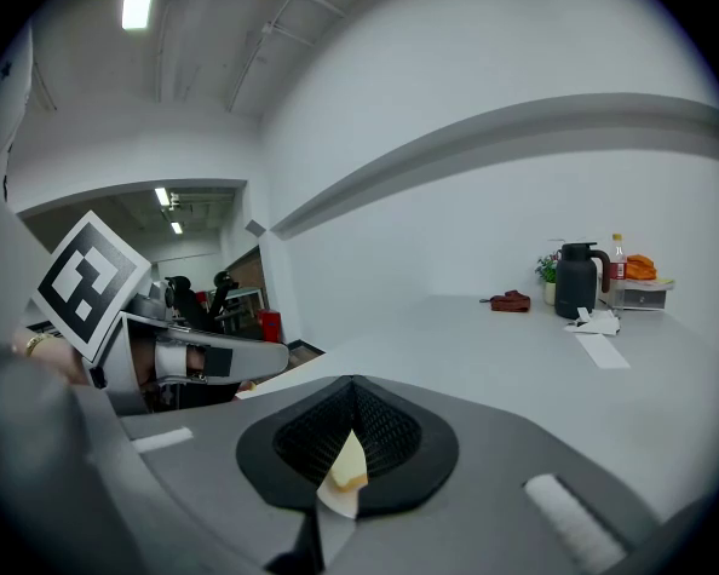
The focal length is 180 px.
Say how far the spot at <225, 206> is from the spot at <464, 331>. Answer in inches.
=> 206.2 in
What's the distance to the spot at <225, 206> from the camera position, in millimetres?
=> 3653 mm
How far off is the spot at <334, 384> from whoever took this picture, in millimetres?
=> 102 mm
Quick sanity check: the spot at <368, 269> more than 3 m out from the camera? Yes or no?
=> no
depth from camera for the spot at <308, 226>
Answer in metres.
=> 1.506 m
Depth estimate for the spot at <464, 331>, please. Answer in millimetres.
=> 468 mm
